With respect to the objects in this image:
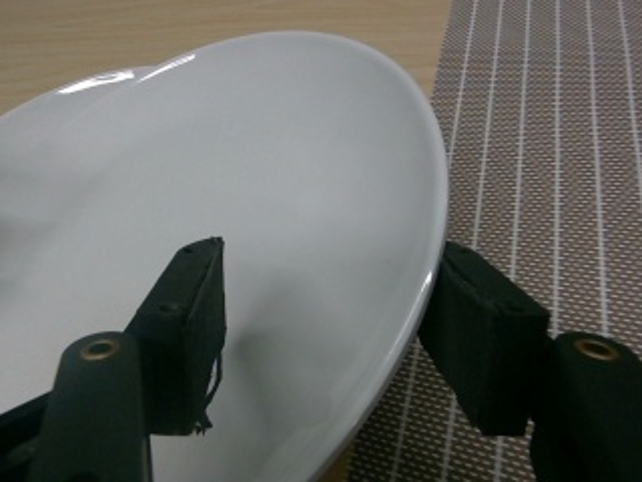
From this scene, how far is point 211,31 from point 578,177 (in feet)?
0.753

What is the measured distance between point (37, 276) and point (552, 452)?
16.8 centimetres

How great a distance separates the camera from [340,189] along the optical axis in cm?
10.6

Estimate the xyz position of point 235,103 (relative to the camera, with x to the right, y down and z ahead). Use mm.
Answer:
(-31, -50, 156)

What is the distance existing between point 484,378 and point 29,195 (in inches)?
7.05

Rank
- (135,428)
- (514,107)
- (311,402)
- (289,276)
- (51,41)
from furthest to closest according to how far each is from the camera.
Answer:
(51,41), (514,107), (289,276), (311,402), (135,428)

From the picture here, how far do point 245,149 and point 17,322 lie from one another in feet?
0.336

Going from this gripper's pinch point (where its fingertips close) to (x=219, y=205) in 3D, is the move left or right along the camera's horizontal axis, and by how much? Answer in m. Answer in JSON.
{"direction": "left", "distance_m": 0.033}

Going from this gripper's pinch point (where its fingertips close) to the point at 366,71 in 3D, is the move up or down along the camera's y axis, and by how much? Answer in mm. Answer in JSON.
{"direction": "up", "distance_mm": 51}

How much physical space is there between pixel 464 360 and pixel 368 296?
2.2cm

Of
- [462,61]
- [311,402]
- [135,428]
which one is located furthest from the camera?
[462,61]

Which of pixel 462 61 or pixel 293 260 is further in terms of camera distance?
pixel 462 61

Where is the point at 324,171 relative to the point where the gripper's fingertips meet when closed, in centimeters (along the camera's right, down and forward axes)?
(0.1, -2.4, 0.1)

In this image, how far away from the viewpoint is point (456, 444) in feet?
0.408

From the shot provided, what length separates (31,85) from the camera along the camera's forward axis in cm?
28.5

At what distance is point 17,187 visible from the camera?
0.555 ft

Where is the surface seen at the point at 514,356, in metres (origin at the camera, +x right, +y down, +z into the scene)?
(0.030, 0.018, 0.070)

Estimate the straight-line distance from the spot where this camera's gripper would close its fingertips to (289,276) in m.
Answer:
0.011

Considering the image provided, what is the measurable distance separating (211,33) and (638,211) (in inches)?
9.82

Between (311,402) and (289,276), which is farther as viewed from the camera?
(289,276)

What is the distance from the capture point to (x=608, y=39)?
0.676 ft

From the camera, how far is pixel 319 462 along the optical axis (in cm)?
6.9

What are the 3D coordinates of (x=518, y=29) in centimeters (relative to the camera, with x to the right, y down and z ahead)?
(9.7, -10.4, 22.2)

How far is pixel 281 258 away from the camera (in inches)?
4.34

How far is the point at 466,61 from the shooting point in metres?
0.215

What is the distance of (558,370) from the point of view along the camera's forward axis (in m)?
0.066
